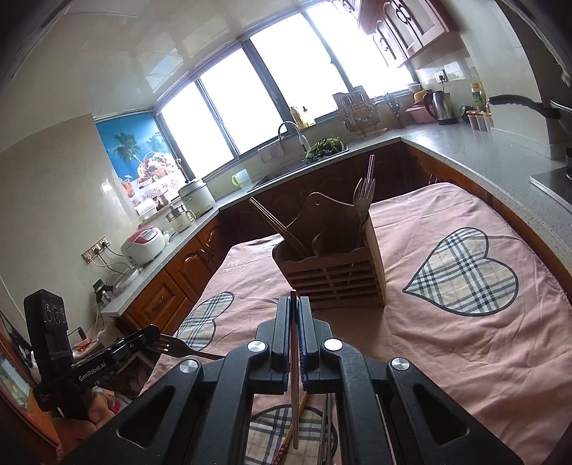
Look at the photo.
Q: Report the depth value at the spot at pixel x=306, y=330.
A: 0.091 m.
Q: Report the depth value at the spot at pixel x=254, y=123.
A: 1.974 m.
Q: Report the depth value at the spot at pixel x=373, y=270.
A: 0.287 m.
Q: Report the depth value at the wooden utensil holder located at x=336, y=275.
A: 0.317 m.
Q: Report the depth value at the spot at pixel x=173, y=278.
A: 1.168 m.
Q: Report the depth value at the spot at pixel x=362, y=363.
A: 0.067 m.
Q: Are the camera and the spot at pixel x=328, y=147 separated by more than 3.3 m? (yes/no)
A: No.
